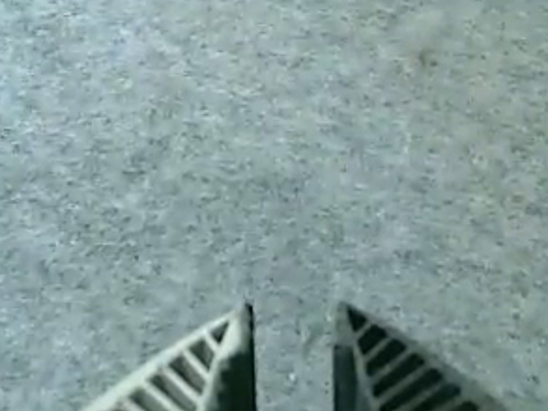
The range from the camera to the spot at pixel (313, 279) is 24 cm.
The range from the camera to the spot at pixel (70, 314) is 23 cm.
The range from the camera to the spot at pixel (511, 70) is 30 cm.
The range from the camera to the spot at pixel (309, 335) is 23 cm.
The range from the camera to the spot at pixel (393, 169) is 27 cm.
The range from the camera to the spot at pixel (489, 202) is 26 cm.
